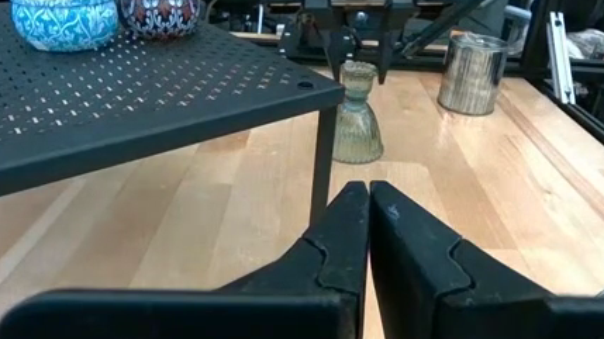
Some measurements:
> For lining up with the blue patterned cup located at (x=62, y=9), which lateral direction is correct for the gripper?
left
> which way vertically in the image should the gripper go to move toward the blue patterned cup, down or up?
up
